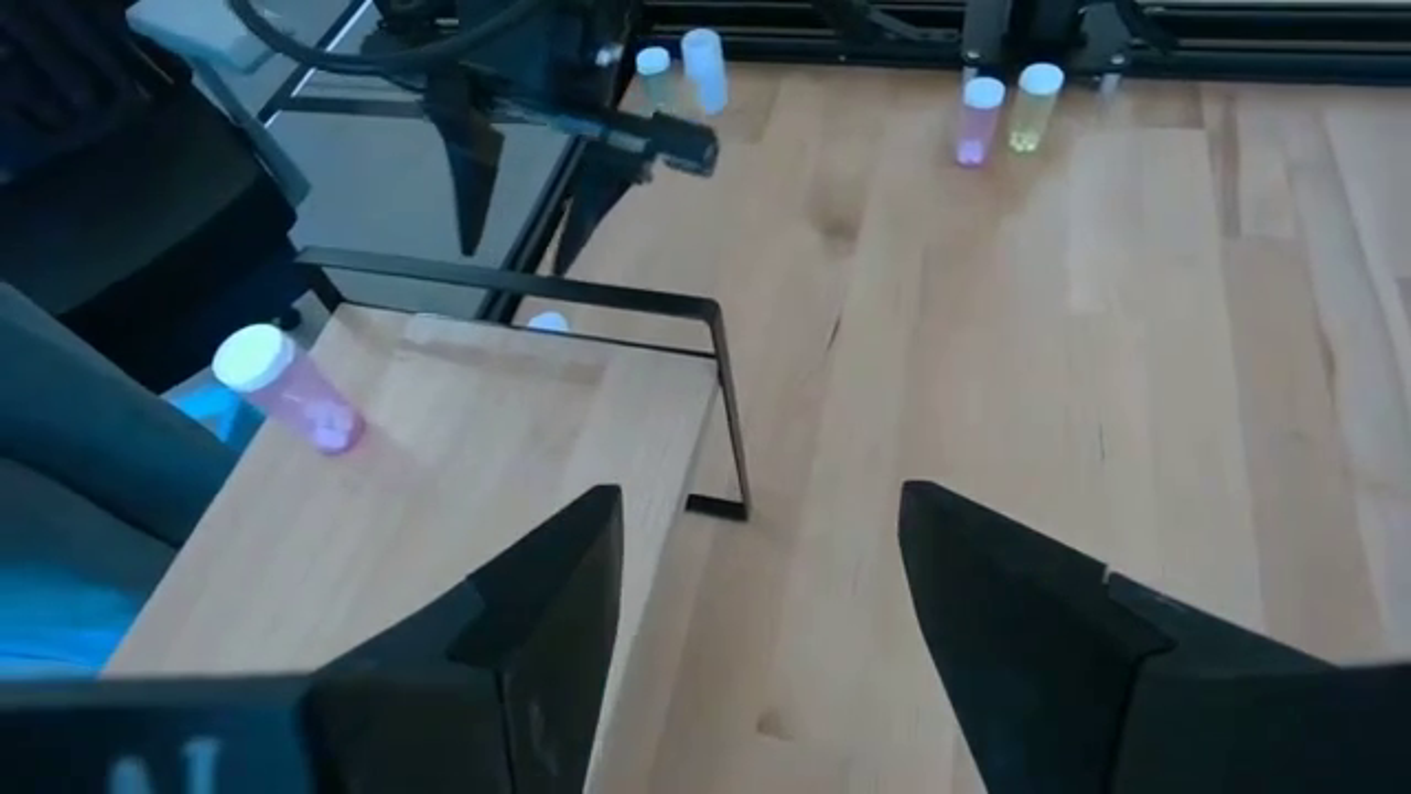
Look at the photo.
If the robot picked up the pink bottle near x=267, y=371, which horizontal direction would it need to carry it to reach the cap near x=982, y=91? right
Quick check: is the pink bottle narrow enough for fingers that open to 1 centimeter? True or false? false
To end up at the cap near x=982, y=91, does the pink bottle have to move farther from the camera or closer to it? farther
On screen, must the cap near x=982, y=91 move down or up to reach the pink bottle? down
